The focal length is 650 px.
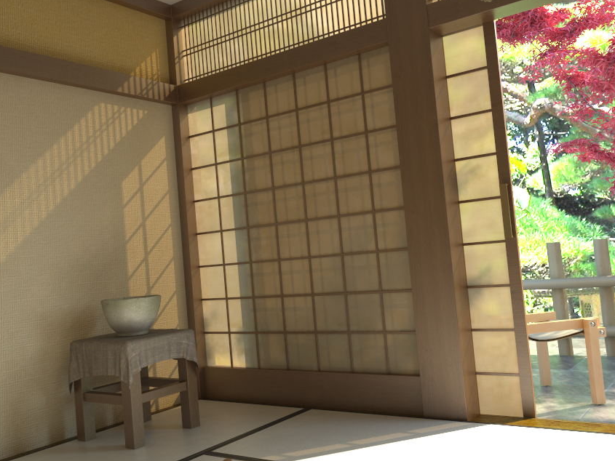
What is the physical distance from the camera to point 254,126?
457 cm

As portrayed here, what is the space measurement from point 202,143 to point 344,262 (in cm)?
151

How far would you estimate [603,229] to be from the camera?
8984 millimetres

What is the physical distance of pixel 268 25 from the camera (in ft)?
14.7

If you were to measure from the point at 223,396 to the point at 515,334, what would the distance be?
2150 mm

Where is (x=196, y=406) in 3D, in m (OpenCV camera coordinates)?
(-0.68, 1.08, 3.94)

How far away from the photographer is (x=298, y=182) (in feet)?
14.3

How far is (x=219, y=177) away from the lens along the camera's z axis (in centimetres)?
476

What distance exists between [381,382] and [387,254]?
30.8 inches

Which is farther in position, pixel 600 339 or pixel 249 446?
pixel 600 339

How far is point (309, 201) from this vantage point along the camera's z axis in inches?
169

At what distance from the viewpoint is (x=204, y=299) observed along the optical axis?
4.85 m

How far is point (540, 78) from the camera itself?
929 centimetres

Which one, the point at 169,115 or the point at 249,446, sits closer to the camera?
the point at 249,446

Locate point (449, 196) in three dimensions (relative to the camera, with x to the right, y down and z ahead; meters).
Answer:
(0.81, -0.19, 3.72)

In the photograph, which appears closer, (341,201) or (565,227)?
(341,201)

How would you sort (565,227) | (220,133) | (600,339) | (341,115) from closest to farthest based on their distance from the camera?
(341,115)
(220,133)
(600,339)
(565,227)

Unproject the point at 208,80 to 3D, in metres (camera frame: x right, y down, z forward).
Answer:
(-0.72, -1.10, 4.69)

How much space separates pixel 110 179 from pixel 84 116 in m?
0.45

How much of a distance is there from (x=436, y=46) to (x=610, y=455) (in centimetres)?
232

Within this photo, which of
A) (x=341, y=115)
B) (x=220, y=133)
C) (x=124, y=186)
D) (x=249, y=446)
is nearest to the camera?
(x=249, y=446)

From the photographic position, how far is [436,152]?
370 centimetres

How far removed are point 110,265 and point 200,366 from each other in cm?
107
